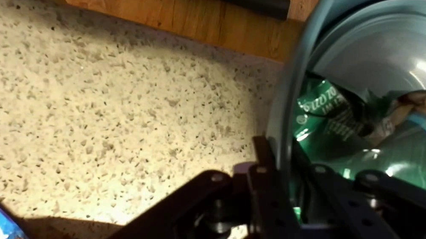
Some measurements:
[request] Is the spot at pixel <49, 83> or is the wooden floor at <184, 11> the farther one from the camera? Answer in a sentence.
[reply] Ranking the spot at pixel <49, 83> and the wooden floor at <184, 11> by depth, the farther comes out as the wooden floor at <184, 11>.
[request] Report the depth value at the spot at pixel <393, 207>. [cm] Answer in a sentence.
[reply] The z-distance from the camera to the spot at pixel <393, 207> is 11.2 cm.
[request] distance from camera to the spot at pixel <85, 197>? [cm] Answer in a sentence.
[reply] Looking through the camera, the spot at pixel <85, 197> is about 22.7 cm away.
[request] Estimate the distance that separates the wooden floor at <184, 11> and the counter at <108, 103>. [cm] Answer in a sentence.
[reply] The direct distance between the wooden floor at <184, 11> and the counter at <108, 103> works out to 91.5 cm.
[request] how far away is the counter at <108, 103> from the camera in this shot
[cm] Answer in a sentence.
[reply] The counter at <108, 103> appears at a camera distance of 22.9 cm.
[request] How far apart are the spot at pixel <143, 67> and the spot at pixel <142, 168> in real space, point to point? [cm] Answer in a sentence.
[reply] The distance separating the spot at pixel <143, 67> and the spot at pixel <142, 168> is roughly 7.7 cm.
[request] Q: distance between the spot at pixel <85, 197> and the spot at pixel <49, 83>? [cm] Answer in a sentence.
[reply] The distance of the spot at pixel <85, 197> from the spot at pixel <49, 83> is about 8.5 cm.
